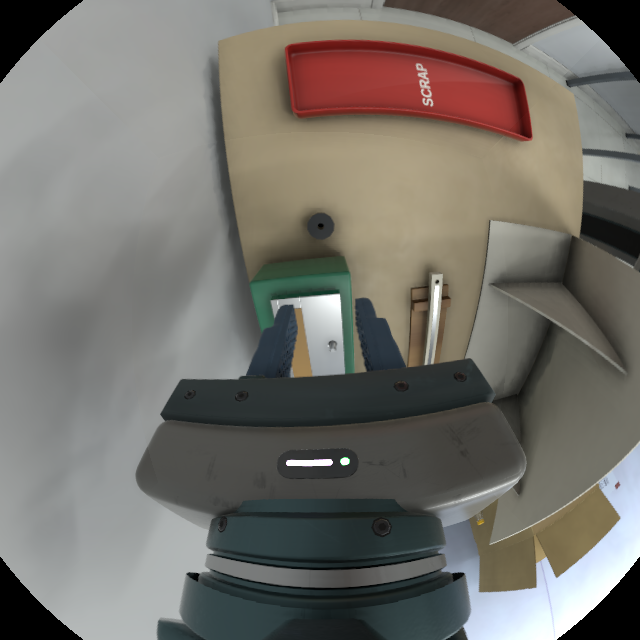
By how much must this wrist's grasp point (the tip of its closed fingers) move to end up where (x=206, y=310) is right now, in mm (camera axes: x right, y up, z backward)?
(-108, 5, -39)

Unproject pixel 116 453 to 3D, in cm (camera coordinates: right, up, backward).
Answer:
(-10.5, -6.9, -7.8)

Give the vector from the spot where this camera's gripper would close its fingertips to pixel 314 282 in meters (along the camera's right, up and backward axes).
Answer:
(-0.008, 0.028, -0.039)

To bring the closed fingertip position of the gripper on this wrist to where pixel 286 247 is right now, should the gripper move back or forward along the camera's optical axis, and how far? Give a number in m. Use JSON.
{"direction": "forward", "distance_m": 0.084}

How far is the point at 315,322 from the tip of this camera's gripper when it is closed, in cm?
4.8

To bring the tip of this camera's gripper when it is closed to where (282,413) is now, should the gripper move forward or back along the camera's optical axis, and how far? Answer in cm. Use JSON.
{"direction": "back", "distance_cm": 9.9}

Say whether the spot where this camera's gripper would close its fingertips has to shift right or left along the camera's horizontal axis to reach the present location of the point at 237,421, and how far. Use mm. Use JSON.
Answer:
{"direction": "left", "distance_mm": 28}

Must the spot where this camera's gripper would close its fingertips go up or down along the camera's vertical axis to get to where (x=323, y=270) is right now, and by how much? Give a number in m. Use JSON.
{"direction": "up", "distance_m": 0.039}

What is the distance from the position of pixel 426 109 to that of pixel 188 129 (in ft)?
0.774

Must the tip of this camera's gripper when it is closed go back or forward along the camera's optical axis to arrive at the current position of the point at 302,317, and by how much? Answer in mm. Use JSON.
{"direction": "forward", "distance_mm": 44}

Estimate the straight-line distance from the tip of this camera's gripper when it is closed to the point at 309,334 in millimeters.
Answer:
57

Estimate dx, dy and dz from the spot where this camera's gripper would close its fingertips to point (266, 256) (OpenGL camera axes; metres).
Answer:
(-0.063, 0.066, -0.089)

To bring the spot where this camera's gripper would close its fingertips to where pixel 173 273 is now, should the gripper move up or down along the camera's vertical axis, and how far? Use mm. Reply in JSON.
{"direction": "up", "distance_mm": 31}

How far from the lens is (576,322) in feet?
0.512

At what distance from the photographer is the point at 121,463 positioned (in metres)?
0.079

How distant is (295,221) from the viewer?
234 mm

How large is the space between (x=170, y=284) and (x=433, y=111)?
0.297m

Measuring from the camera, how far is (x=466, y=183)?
20.3cm

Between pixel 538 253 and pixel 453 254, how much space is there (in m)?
0.154

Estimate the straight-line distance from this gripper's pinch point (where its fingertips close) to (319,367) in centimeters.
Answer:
8.9
